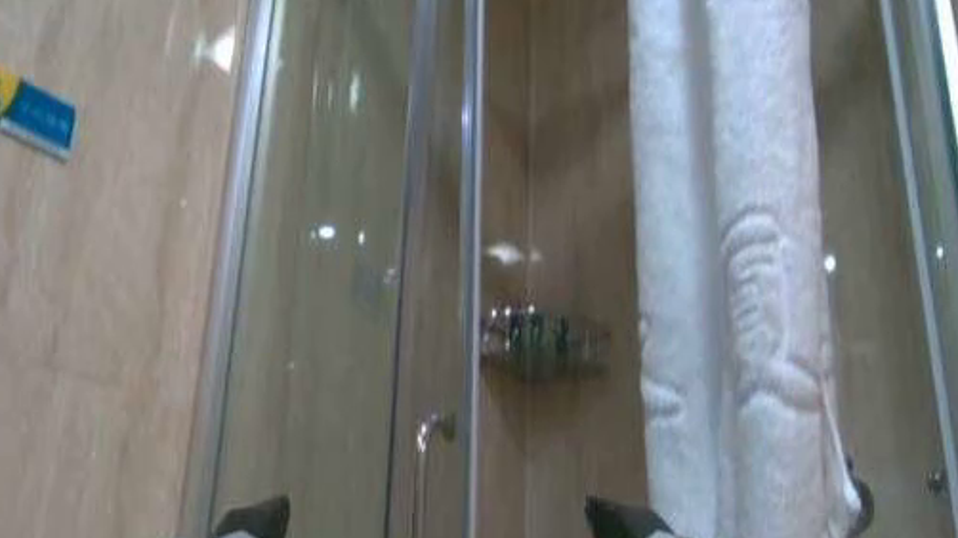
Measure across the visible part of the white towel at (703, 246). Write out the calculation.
Actual size ≈ 14.2 cm
Endpoints: (638, 251), (819, 240)
Size in the image = √((819 − 638)² + (251 − 240)²) = 181 px
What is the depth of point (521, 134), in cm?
163.3
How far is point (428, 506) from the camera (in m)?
0.596
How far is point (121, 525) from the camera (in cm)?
79.0
